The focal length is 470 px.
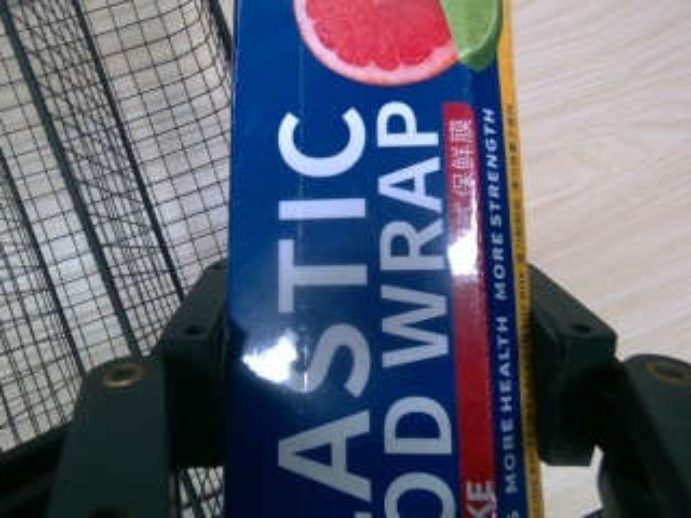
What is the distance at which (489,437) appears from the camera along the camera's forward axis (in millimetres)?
72

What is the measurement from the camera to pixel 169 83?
0.29 m

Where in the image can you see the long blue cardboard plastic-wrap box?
(372, 283)

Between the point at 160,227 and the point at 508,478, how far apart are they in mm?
270

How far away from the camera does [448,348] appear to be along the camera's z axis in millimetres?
73

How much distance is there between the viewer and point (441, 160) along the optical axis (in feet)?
0.25

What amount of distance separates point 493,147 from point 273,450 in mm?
59

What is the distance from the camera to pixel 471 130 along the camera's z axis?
3.05 inches

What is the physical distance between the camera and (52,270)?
0.28m

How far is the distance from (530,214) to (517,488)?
29.9 centimetres

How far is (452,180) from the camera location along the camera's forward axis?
0.08 metres

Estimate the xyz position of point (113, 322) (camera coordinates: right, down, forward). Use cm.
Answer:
(-14.7, 4.0, 28.9)

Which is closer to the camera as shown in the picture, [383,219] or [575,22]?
[383,219]

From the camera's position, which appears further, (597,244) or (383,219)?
(597,244)

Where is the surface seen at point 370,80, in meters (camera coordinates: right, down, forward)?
(0.004, -0.029, 0.078)

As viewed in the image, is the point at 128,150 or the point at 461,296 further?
the point at 128,150

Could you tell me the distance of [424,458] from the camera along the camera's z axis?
7.1cm
